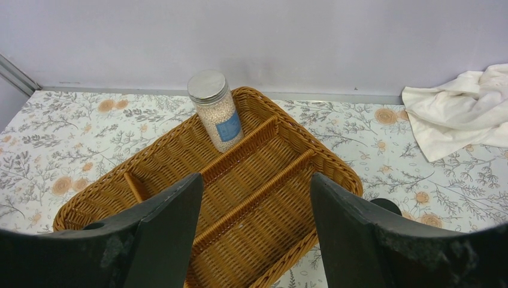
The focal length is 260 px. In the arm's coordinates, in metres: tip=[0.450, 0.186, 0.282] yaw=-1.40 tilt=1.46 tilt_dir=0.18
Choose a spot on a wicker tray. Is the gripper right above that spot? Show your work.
Wicker tray: pixel (256, 234)
Spot straight below the gripper: (283, 262)
Offset right in the picture: about -0.039 m
Offset up in the picture: about 0.040 m
Picture right, in the arm's axes = (cos(yaw), sin(yaw)) = (cos(-1.40), sin(-1.40)) = (0.170, -0.985)
Picture up, in the arm's axes = (-sin(yaw), cos(yaw)) = (0.985, 0.170)
Move = offset right * picture right + offset up * picture up = -0.039 * (0.170, -0.985) + 0.040 * (0.985, 0.170) = (0.033, 0.045) m
Target = tip + move = (0.450, 0.186) + (0.033, 0.045) = (0.483, 0.231) m
Distance to move = sqrt(0.033^2 + 0.045^2) = 0.056 m
Lined up (within 0.02 m)? 0.056 >= 0.02, so no
